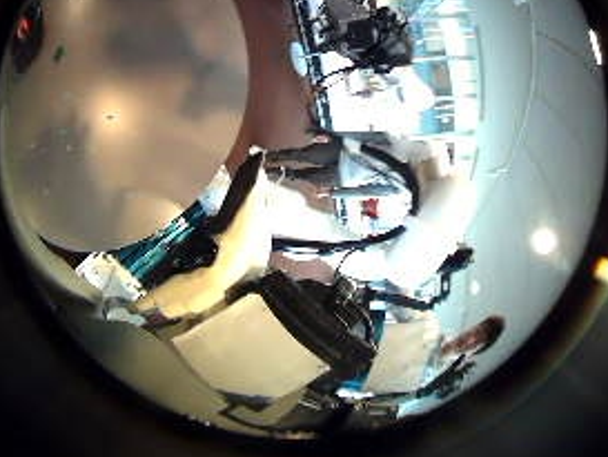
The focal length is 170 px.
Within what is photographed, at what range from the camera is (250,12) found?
0.673m

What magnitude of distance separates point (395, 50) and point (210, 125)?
0.491 metres

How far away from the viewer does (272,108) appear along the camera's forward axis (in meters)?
1.556

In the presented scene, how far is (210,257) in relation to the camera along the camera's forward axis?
0.464 m

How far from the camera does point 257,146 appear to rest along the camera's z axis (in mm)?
1531

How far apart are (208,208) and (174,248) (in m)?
0.167

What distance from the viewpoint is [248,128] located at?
1351 millimetres

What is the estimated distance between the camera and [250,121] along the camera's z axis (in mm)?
1342

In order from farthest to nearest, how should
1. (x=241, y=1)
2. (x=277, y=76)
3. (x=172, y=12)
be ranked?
1. (x=277, y=76)
2. (x=241, y=1)
3. (x=172, y=12)

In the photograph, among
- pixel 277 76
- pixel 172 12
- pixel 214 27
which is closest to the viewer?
pixel 172 12

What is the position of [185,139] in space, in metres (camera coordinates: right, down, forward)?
(-0.300, -0.182, 0.327)

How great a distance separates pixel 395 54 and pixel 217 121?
487 millimetres

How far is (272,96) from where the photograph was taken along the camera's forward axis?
1487 mm

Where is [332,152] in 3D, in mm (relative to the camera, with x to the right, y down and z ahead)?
(217, -526, 1139)

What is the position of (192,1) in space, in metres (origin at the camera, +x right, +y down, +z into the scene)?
(-0.332, -0.525, 0.095)

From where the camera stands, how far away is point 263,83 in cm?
130.0

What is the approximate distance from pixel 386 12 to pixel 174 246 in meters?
0.745

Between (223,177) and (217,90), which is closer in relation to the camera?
(217,90)

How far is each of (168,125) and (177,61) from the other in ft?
0.555

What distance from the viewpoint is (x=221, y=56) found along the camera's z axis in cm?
28.0

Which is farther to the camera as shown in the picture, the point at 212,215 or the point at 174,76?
the point at 212,215

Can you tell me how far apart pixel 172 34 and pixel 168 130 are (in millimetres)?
252
